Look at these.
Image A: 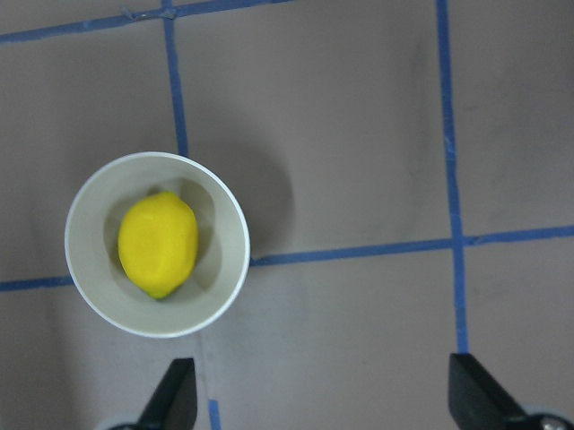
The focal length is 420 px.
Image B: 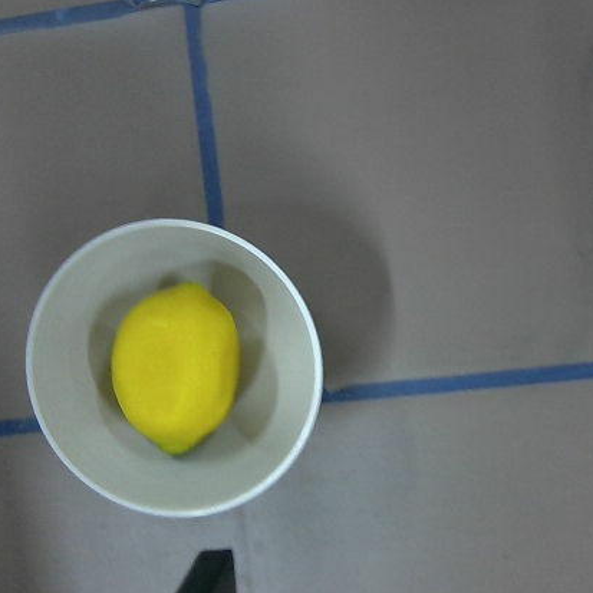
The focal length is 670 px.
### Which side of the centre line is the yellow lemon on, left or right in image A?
Left.

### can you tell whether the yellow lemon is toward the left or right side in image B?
Left.

